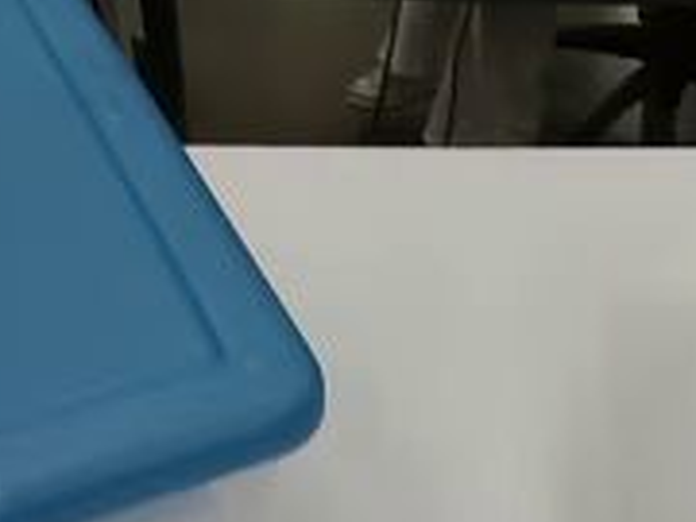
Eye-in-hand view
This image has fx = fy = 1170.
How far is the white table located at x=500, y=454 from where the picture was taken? ~60.4cm
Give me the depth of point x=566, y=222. ~74.3cm
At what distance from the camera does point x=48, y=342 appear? ~41.0cm
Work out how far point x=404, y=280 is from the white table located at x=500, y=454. ~13.9cm
